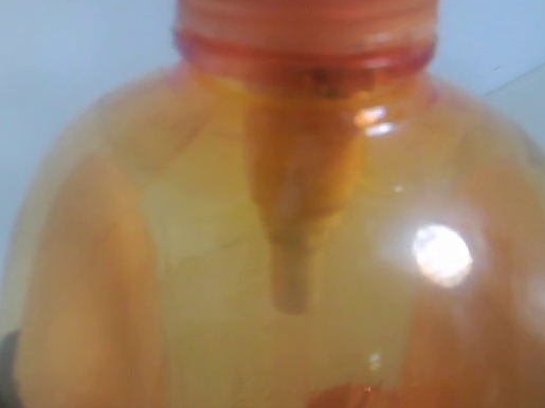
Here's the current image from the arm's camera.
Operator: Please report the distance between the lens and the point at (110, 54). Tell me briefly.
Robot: The depth of the point at (110, 54) is 36.3 cm.
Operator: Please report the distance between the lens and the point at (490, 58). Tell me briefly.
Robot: The depth of the point at (490, 58) is 37.9 cm.
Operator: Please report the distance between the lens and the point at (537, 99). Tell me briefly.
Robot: The depth of the point at (537, 99) is 36.1 cm.
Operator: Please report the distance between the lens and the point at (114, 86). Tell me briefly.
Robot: The depth of the point at (114, 86) is 37.5 cm.
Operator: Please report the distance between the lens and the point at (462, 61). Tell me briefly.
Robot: The depth of the point at (462, 61) is 38.1 cm.
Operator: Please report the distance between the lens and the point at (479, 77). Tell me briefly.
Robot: The depth of the point at (479, 77) is 38.9 cm.
